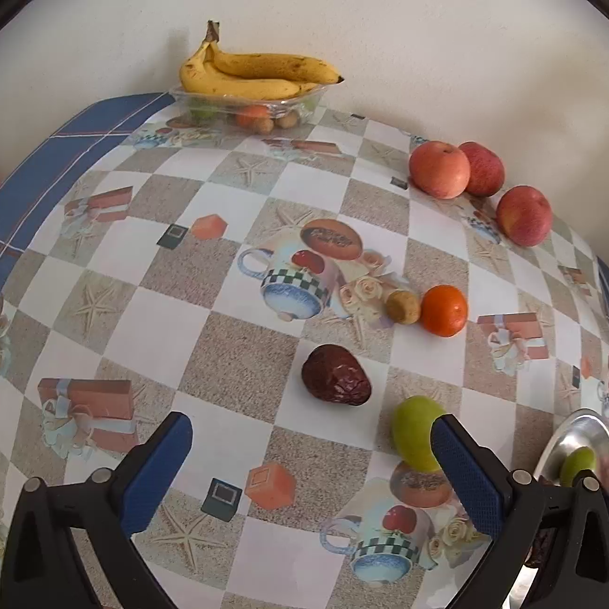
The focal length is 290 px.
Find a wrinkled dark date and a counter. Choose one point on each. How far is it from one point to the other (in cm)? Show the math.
Wrinkled dark date: pixel (335, 380), depth ≈ 15.6 cm
Counter: pixel (229, 347), depth ≈ 18.4 cm
Gap across the image ≈ 6.9 cm
Depth gap = 18.4 − 15.6 = 2.8 cm
Distance = √(gap across the image² + depth gap²) = √(6.9² + 2.8²) = 7.4 cm
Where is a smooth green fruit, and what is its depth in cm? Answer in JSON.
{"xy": [417, 437], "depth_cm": 14.8}
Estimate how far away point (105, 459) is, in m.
0.139
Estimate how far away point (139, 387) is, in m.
0.163
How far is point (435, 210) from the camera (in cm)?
26.7
